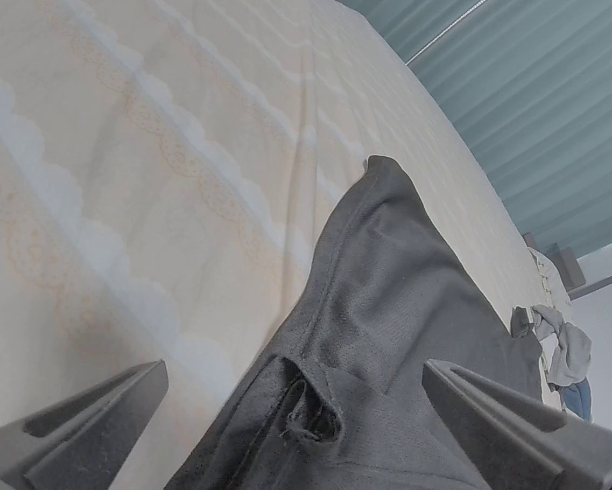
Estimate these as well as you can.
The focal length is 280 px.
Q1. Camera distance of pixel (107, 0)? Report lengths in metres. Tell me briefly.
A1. Depth: 0.124 meters.

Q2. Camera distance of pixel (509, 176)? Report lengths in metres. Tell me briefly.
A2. Depth: 1.427 meters.

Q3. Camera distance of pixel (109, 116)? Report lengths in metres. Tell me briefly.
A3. Depth: 0.104 meters.

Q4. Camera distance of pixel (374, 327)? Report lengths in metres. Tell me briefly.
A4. Depth: 0.159 meters.

